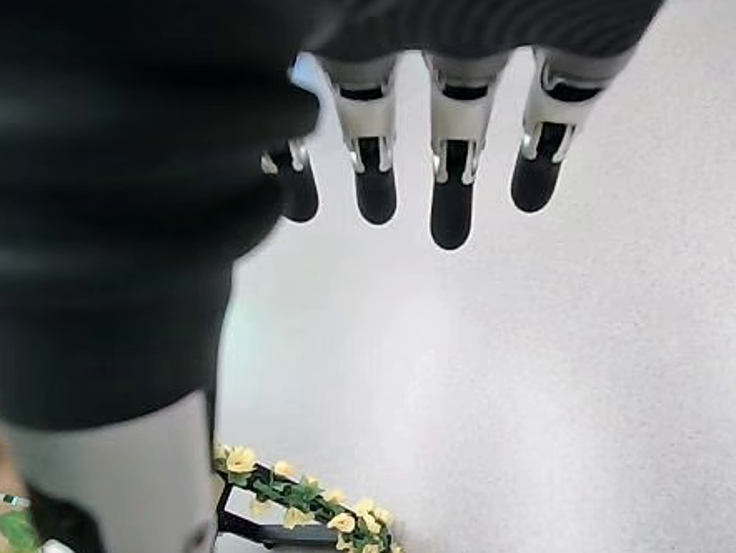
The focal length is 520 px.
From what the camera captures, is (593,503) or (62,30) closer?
(62,30)

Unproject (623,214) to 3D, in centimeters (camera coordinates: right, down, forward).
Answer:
(42.3, -10.2, 87.8)

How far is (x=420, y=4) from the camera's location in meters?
0.078

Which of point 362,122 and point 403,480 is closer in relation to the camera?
point 362,122

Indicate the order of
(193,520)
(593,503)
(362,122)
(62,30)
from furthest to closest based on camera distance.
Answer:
(593,503)
(362,122)
(193,520)
(62,30)

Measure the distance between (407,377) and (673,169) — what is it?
22.03 inches

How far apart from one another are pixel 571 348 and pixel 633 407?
12.8 cm

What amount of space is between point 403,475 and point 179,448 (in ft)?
2.629

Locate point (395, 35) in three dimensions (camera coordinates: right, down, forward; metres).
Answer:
(0.004, -0.037, 0.086)

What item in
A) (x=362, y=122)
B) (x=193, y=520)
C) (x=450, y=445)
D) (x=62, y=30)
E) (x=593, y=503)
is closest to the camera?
(x=62, y=30)

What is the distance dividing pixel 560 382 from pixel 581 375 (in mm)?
32

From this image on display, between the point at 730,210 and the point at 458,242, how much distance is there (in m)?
0.769

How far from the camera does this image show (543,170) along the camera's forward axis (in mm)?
163

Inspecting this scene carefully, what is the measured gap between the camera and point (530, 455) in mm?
719

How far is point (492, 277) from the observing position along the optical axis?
953 millimetres

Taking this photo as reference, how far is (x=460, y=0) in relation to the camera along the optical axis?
0.256 ft

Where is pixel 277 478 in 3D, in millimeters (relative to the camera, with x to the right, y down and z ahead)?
(-107, 238, 598)

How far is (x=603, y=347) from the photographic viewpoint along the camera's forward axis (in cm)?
76.0

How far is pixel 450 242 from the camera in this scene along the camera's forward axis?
0.197 m

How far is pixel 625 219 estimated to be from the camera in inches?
34.20

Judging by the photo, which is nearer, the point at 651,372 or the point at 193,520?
the point at 193,520

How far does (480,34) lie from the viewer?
0.085m

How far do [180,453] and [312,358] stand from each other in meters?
1.046
